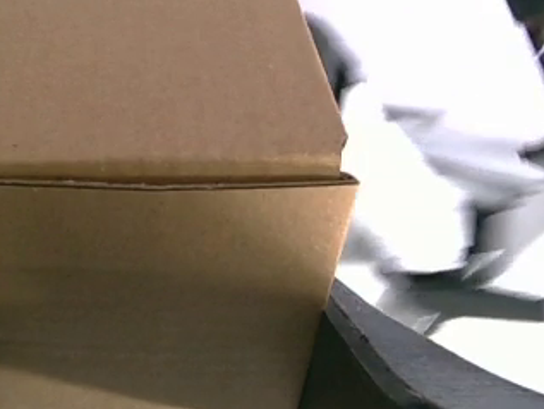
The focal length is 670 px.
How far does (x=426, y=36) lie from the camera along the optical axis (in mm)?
761

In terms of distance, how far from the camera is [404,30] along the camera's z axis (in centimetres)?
75.7

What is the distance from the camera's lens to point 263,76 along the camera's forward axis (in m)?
0.105

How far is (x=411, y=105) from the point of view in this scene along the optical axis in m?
0.846

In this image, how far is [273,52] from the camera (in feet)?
0.363

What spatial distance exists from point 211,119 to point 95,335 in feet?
0.145

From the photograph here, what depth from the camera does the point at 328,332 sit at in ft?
0.351

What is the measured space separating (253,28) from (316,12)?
2.175ft

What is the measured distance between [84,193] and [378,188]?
0.436m

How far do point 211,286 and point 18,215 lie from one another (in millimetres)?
33

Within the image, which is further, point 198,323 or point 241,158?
point 198,323

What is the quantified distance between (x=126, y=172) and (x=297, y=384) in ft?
0.197

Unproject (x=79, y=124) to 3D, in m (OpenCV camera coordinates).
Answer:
(-0.028, -0.011, 0.094)

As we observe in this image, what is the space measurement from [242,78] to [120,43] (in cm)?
2.2

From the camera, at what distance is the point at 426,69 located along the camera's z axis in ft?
2.614

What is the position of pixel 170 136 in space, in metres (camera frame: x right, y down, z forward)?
(-0.014, -0.010, 0.094)

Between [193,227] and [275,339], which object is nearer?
[193,227]

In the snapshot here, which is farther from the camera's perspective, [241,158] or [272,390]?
[272,390]

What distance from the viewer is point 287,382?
130mm

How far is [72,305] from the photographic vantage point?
4.22 inches

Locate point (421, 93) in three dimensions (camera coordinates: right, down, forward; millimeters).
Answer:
(174, -132, 828)
